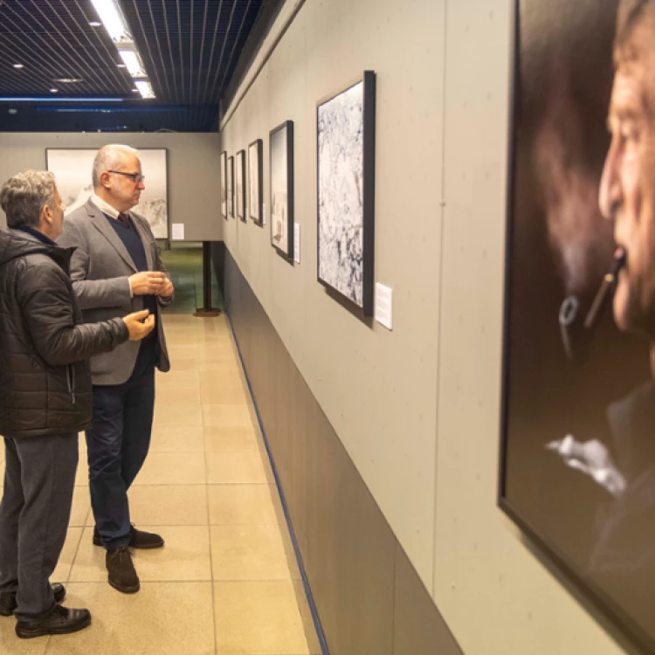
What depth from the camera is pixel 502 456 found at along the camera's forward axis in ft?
4.03

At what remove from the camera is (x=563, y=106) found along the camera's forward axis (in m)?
0.97

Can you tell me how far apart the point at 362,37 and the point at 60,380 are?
1.81m

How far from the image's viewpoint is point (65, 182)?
38.4 ft

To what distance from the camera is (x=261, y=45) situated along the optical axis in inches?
225

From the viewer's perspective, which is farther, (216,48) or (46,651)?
(216,48)

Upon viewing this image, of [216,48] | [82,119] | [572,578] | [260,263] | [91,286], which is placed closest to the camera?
[572,578]

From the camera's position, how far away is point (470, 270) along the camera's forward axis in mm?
1436

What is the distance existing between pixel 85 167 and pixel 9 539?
9.14 m

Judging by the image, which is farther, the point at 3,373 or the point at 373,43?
the point at 3,373

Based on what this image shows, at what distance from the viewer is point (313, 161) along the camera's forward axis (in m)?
3.28

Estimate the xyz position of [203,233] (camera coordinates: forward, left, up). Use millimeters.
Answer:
(12117, 1847, 1403)

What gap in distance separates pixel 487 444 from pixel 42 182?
239 cm

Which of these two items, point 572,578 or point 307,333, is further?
point 307,333

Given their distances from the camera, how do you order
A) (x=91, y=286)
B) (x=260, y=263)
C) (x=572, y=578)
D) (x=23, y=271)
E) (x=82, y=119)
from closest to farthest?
1. (x=572, y=578)
2. (x=23, y=271)
3. (x=91, y=286)
4. (x=260, y=263)
5. (x=82, y=119)

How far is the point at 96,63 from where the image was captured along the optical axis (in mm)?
9086

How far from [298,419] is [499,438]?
2877mm

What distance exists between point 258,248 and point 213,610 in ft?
10.0

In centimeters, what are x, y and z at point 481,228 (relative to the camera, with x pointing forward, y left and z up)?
(137, -26, 17)

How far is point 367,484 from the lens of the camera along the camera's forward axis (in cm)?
240

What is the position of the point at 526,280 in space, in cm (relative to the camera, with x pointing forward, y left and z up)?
(112, -27, 6)

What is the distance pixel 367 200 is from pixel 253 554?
278 cm

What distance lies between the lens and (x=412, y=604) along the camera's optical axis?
1.93m
